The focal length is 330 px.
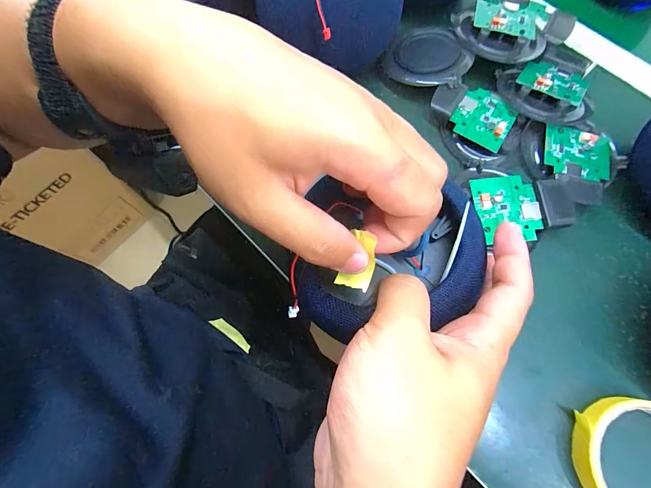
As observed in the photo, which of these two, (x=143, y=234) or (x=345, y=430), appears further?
(x=143, y=234)

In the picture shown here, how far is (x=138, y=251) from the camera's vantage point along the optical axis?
1.108m

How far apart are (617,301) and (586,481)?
0.141m

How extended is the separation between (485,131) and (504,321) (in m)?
0.218

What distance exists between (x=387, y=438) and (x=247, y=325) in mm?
313

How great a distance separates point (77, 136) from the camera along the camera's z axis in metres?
0.204

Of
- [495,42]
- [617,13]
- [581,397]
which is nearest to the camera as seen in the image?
[581,397]

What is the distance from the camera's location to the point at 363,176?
135 mm

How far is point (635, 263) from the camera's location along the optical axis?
0.285m

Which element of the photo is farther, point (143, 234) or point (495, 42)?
point (143, 234)

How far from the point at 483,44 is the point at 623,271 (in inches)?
9.75

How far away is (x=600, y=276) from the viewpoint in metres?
0.281

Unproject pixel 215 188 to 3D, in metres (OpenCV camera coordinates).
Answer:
(-0.048, -0.024, 0.142)

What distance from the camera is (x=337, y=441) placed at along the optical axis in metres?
0.133

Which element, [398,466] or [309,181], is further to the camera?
[309,181]

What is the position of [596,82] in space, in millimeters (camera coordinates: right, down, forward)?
(278, -166, 337)

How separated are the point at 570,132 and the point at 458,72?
11.8 centimetres

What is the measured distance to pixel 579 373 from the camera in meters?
0.258

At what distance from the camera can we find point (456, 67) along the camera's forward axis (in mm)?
326

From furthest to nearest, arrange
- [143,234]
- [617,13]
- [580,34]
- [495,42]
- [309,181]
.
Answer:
[143,234]
[617,13]
[580,34]
[495,42]
[309,181]

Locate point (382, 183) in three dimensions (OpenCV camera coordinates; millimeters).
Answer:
(23, -25, 136)

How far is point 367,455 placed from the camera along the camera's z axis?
125 mm

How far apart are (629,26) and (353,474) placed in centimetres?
57.9
